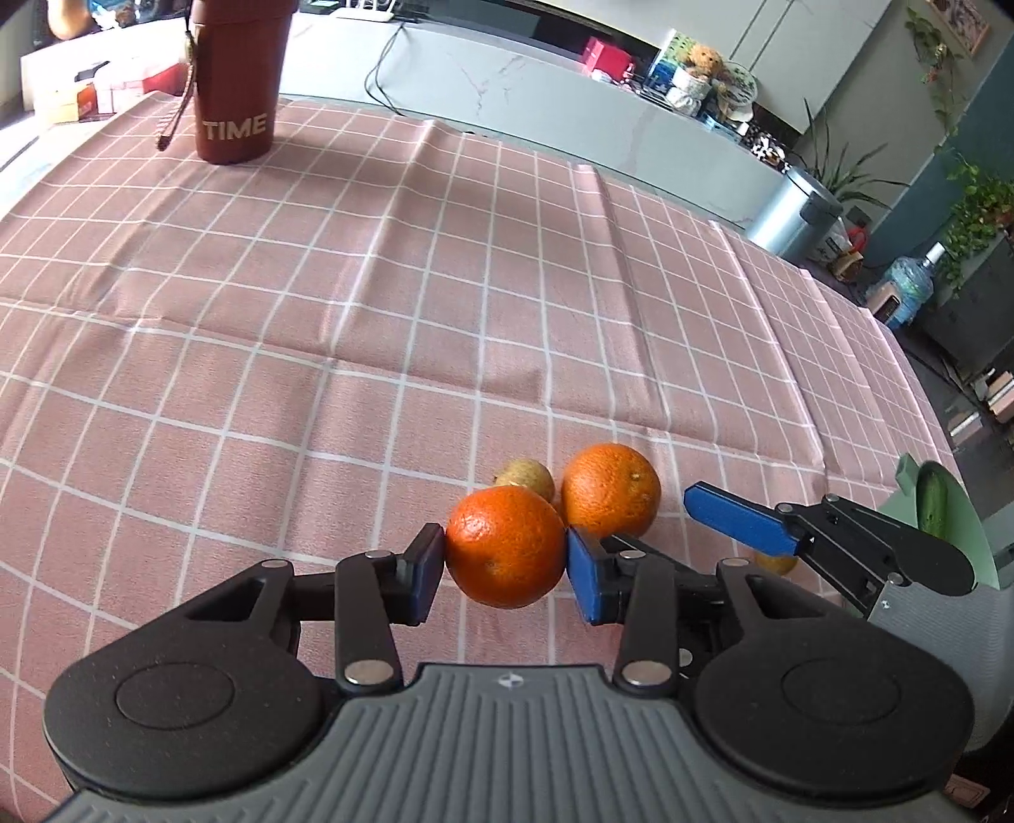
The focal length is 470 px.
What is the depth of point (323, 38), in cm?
103.9
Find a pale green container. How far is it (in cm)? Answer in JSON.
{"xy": [903, 498], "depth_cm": 21.4}
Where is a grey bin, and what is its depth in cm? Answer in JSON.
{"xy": [797, 218], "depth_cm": 127.7}
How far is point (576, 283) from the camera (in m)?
0.32
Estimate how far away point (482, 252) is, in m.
0.31
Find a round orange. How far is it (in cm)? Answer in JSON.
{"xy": [505, 549], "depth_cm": 13.6}
